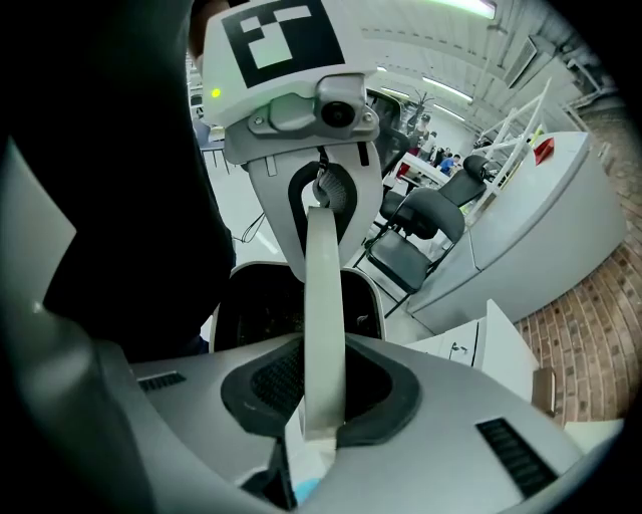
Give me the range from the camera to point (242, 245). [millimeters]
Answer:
about 1286 mm
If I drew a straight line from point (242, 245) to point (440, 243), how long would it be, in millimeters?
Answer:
about 1820 mm
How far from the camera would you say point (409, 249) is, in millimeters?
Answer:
about 968 mm
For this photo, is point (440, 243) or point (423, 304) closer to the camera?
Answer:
point (423, 304)
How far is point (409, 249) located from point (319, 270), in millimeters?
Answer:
about 1055 mm
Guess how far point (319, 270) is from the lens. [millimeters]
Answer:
about 101 mm
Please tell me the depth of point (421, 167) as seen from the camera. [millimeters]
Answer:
about 1458 mm
